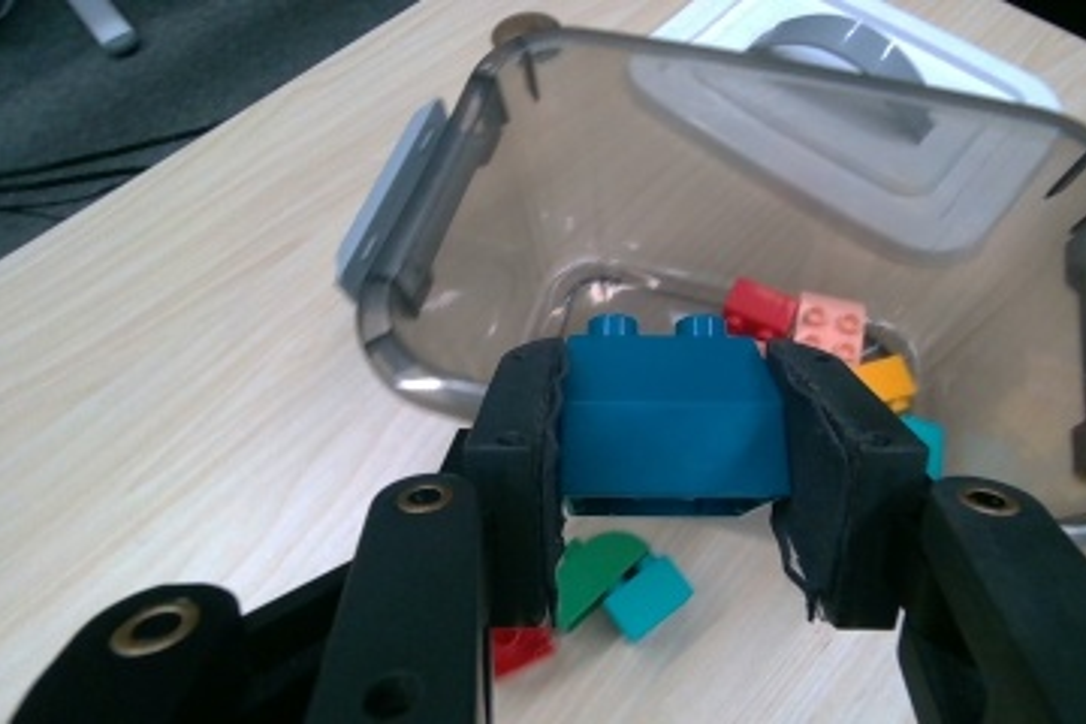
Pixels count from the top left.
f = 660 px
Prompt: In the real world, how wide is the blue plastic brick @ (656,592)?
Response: about 1.8 centimetres

